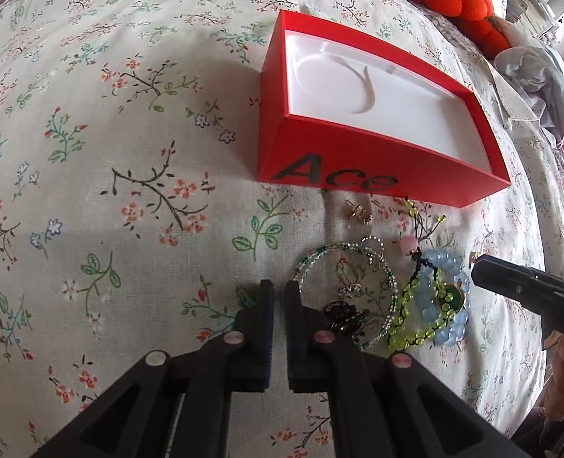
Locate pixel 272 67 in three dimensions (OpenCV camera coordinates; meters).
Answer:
(-0.005, -0.086, 0.113)

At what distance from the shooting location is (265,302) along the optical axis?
0.10 meters

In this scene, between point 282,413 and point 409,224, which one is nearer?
point 282,413

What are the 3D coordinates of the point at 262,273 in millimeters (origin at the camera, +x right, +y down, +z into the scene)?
(-9, 22, 121)

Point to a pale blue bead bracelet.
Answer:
(425, 293)

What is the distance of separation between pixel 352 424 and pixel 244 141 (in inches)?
5.46

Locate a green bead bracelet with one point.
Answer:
(347,291)

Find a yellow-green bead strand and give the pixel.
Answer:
(408, 307)

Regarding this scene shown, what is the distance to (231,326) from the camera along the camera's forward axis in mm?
110

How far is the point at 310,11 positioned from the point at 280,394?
366 millimetres

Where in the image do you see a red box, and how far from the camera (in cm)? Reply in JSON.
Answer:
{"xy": [376, 104], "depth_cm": 13.0}

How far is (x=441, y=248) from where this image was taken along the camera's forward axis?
15.4 cm

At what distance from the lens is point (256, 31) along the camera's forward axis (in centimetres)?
16.8

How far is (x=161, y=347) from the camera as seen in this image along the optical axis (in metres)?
0.10

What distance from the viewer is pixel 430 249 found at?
149mm

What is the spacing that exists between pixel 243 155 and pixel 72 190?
9.6cm

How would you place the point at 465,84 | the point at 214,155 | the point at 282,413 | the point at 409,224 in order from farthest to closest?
the point at 465,84
the point at 409,224
the point at 214,155
the point at 282,413

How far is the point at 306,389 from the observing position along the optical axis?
0.07 meters

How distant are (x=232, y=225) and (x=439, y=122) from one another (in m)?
0.16

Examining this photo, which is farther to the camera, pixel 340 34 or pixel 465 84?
pixel 465 84

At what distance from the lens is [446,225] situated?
163 millimetres
